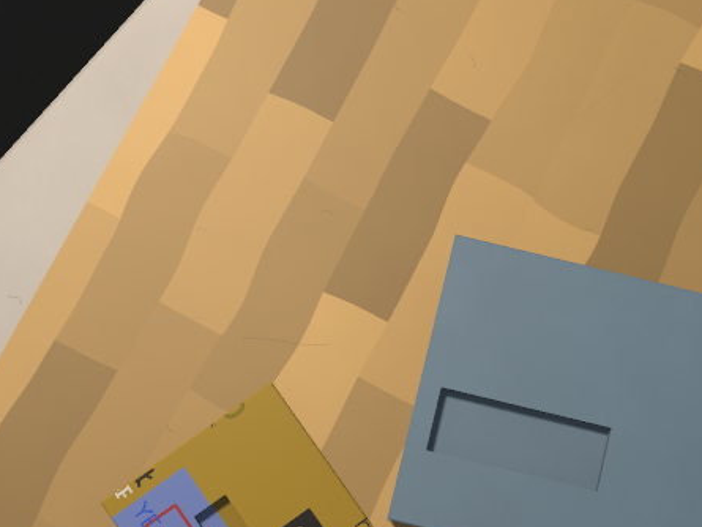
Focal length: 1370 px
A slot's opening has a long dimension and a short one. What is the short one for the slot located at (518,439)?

~2.0cm

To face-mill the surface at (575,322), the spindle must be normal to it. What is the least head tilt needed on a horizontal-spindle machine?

~90°

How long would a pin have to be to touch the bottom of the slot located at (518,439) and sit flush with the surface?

~0.5cm

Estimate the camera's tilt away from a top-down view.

~10°

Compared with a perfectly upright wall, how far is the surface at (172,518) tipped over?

~90°

